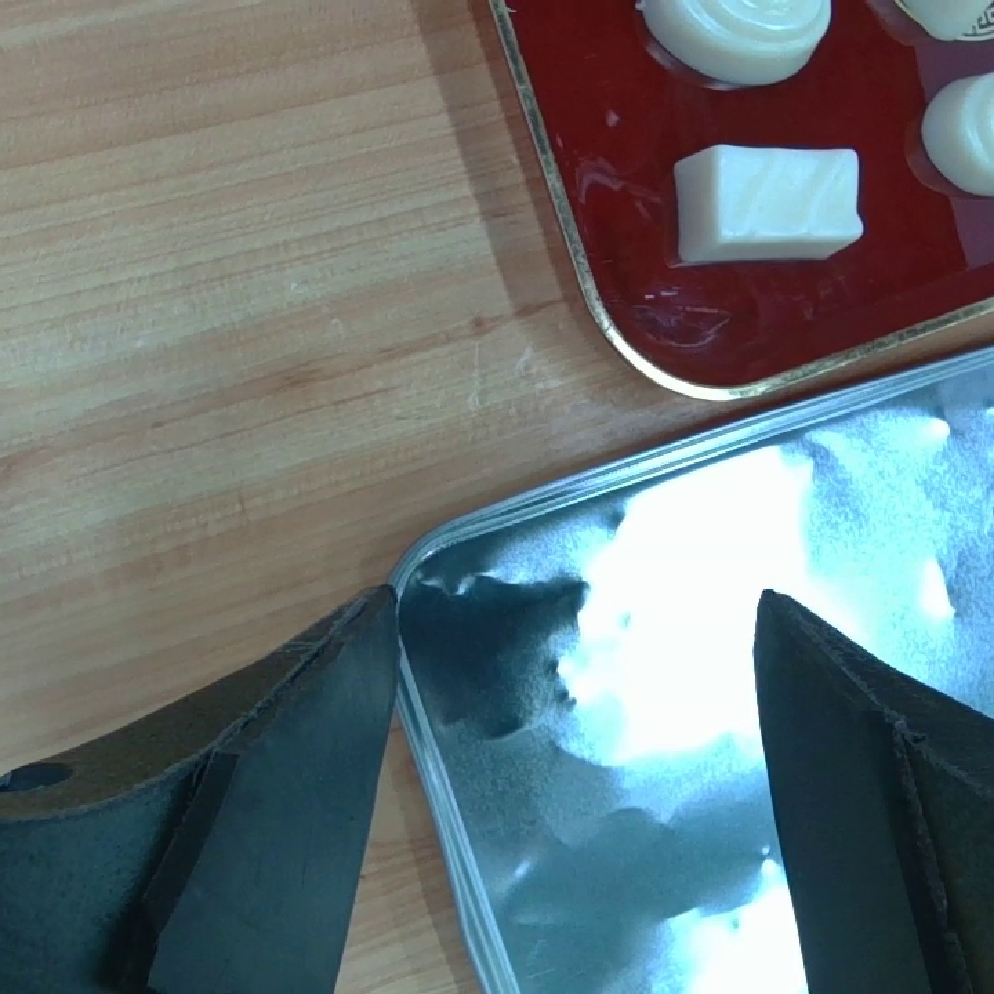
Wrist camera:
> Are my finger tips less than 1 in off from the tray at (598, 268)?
No.
